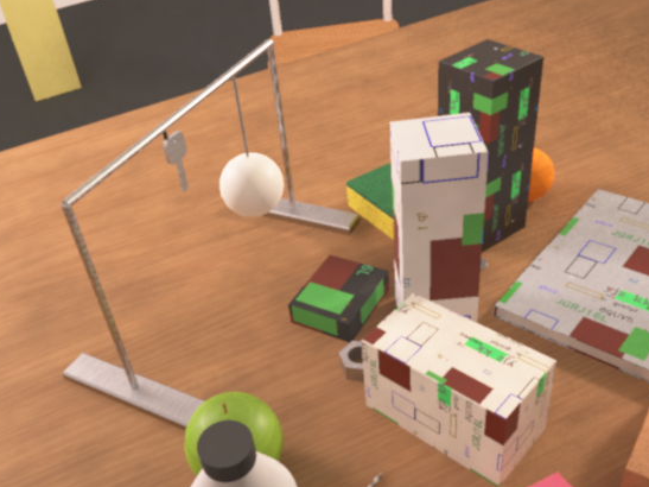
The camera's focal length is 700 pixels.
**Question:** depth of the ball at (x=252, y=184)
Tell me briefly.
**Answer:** Looks like 69.4 centimeters.

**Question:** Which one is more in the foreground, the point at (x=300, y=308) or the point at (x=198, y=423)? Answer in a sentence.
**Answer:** The point at (x=198, y=423) is closest.

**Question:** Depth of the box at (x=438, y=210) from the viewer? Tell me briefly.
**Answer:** Close to 55.9 centimeters.

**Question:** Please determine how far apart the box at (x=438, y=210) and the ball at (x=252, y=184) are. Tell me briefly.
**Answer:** Around 21.3 centimeters, point to point.

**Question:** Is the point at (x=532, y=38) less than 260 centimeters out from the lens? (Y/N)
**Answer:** Y

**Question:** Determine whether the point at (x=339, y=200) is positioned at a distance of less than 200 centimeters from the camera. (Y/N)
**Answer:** Y

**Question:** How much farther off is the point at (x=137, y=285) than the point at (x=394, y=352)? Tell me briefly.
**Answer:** 21.5 centimeters more distance.

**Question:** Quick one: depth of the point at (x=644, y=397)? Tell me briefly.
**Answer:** Depth: 58.5 centimeters.

